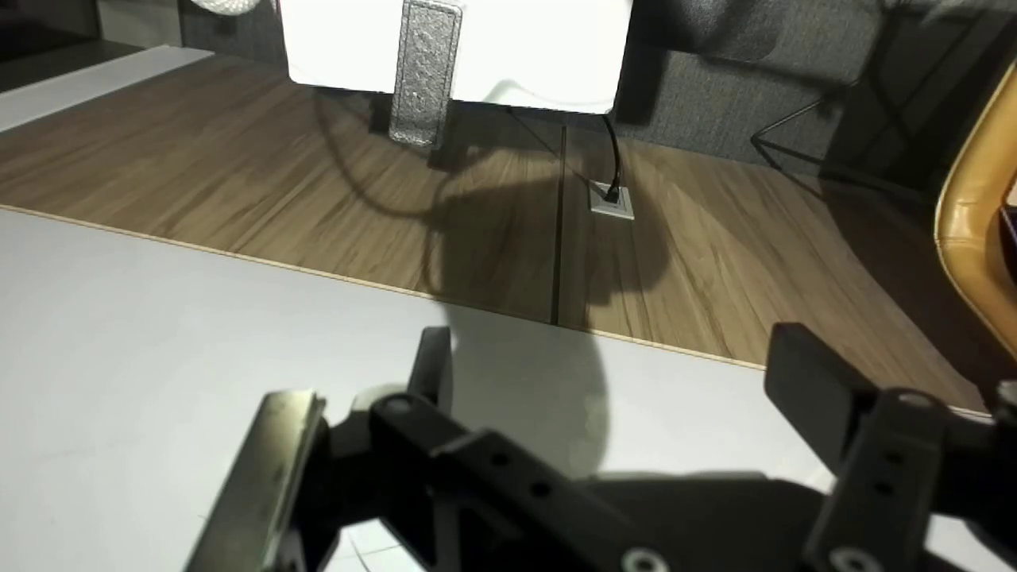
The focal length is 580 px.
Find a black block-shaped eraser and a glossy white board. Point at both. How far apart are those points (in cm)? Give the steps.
Black block-shaped eraser: pixel (427, 75), depth ≈ 52.3 cm
Glossy white board: pixel (159, 317), depth ≈ 64.8 cm
Gap in the image plane ≈ 38.7 cm
Depth gap = 64.8 - 52.3 = 12.5 cm
Total distance = sqrt(gap in the image plane^2 + depth gap^2) = sqrt(38.7^2 + 12.5^2) = 40.7 cm
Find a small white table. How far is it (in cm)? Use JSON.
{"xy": [541, 47], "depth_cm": 49.8}
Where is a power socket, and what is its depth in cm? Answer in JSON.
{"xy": [612, 200], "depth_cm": 108.9}
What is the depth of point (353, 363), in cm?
63.6
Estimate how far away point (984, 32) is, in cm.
124.7
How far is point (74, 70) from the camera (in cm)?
126.9
